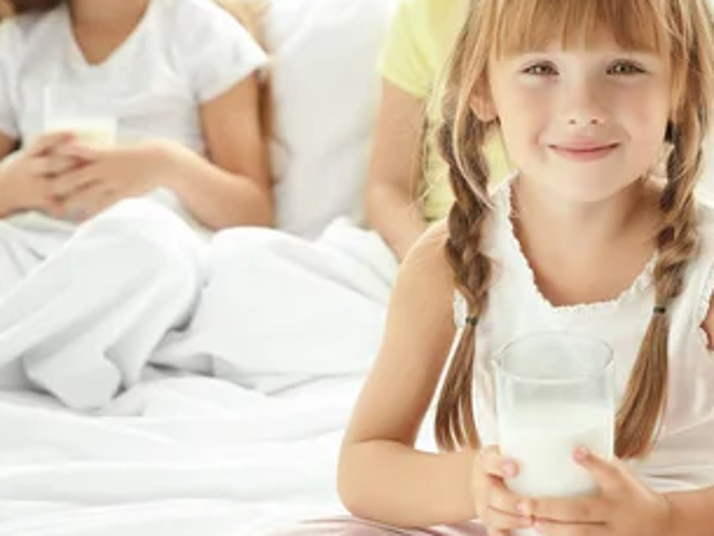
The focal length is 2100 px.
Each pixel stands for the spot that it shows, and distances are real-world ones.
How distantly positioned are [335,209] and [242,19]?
294 mm

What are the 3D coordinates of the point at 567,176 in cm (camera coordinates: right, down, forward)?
(16, -7, 164)

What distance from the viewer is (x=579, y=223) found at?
174 cm

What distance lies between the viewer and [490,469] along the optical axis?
59.1 inches

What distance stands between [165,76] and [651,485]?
1.19 m

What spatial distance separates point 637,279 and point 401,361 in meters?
0.21

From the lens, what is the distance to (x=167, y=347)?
2369mm

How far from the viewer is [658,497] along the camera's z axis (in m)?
1.57

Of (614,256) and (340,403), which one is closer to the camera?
(614,256)

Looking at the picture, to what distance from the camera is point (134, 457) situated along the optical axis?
214 cm

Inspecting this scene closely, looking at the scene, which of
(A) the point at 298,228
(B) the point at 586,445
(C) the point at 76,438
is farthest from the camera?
(A) the point at 298,228

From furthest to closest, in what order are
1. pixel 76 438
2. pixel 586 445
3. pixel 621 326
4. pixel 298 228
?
1. pixel 298 228
2. pixel 76 438
3. pixel 621 326
4. pixel 586 445

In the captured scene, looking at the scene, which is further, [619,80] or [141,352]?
[141,352]

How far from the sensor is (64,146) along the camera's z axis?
8.44ft

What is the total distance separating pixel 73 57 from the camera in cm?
275

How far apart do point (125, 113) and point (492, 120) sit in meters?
1.03

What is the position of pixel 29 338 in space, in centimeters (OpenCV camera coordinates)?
(-35, 8, 229)

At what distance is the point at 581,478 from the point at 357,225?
119cm

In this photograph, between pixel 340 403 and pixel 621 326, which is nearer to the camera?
pixel 621 326

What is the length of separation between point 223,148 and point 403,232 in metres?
0.33

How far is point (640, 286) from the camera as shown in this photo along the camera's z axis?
1706 millimetres

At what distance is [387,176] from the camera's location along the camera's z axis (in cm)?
254

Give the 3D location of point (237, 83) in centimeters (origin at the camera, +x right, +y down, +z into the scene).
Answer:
(-15, -24, 269)
